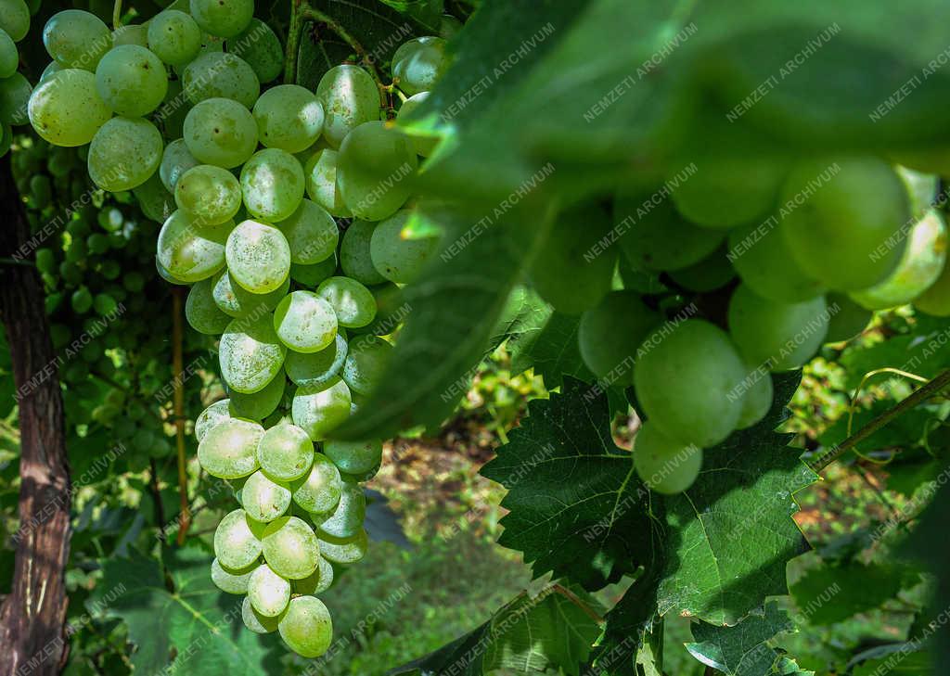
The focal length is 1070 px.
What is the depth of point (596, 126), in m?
0.138
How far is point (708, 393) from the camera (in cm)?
18.3
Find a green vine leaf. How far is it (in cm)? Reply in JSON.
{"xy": [572, 491], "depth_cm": 30.9}
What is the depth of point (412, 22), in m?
0.296
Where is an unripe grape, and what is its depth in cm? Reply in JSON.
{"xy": [689, 382], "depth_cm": 18.3}
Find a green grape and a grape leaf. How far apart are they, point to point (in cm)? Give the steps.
Green grape: pixel (845, 221), depth: about 15.9 cm
Grape leaf: pixel (738, 521), depth: about 28.4 cm
Difference across the image: about 6.8 cm
Depth difference = 28.4 - 15.9 = 12.5 cm
Distance = sqrt(difference across the image^2 + depth difference^2) = sqrt(6.8^2 + 12.5^2) = 14.2 cm
